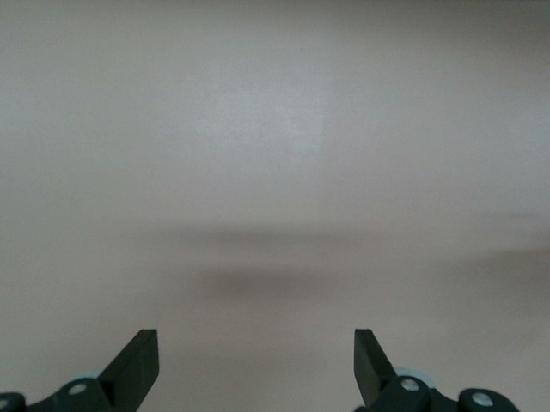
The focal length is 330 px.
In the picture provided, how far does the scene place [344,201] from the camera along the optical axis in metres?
0.563

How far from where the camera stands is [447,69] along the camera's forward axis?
53.7cm

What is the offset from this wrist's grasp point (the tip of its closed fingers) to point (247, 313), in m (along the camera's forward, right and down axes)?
(0.422, -0.044, 0.121)

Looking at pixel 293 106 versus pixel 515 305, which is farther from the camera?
pixel 515 305

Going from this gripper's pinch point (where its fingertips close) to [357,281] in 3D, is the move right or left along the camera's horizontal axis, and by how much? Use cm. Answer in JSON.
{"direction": "right", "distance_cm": 14.9}

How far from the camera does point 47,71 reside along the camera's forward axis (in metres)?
0.520

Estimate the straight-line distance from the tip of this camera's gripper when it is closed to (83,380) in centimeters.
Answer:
7.8

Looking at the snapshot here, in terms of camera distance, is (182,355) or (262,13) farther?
(182,355)

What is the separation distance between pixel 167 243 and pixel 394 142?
0.417 metres

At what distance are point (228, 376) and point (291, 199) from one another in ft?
1.124

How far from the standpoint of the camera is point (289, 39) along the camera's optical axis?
524 millimetres

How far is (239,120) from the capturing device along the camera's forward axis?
21.23 inches

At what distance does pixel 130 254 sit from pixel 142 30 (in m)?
0.363

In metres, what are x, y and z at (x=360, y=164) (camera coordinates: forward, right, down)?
(0.555, 0.138, -0.076)

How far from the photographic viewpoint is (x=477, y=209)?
57.1cm

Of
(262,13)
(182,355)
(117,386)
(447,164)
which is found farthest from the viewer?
(182,355)

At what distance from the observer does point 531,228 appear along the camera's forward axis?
22.79 inches

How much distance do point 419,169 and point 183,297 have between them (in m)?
0.460

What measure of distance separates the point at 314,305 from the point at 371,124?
1.066 feet

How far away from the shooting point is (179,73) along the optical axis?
0.526 m

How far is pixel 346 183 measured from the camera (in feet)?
1.833

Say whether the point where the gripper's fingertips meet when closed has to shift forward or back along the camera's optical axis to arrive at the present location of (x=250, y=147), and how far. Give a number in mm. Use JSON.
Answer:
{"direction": "forward", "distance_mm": 382}

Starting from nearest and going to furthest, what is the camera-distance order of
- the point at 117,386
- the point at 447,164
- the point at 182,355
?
the point at 117,386 < the point at 447,164 < the point at 182,355

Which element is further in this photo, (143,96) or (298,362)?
(298,362)

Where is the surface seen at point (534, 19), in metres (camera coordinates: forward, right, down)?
(0.530, 0.409, -0.304)

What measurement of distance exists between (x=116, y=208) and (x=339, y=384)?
0.505m

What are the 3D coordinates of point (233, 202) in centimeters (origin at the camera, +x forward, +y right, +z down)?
(55.8, -7.4, -1.3)
